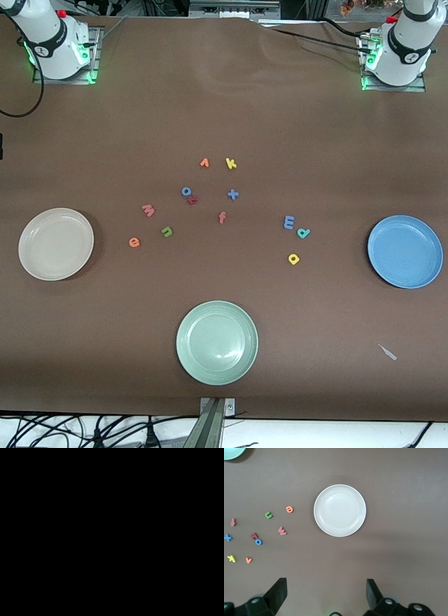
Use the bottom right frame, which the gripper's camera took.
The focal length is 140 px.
Query: In end-effector terms, how much left/right and up/down until the tool tip points at the empty beige plate at 340,510? No need to be exact. Reply in plain English.
Result: About 1 inch to the right and 4 inches up.
Query: How far does the arm still need to advance before the fingertips are even with the empty beige plate at 340,510? No need to be exact. Reply in plain English.
Result: Around 15 inches forward.
